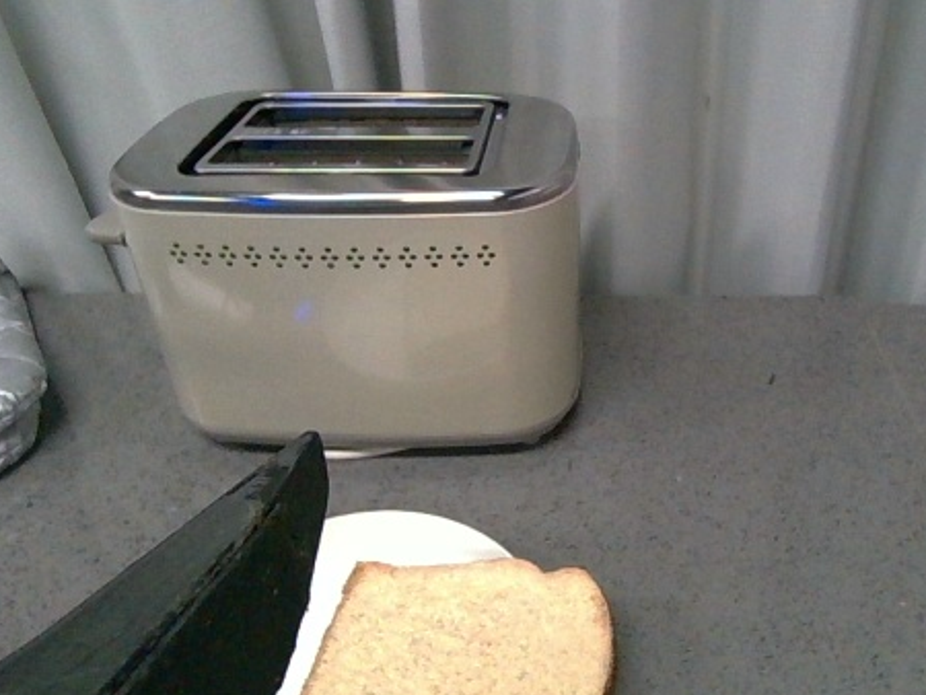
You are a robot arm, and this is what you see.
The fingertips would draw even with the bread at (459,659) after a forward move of 15.0 cm.
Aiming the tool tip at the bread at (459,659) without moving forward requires 6.1 cm left and 25.9 cm down.
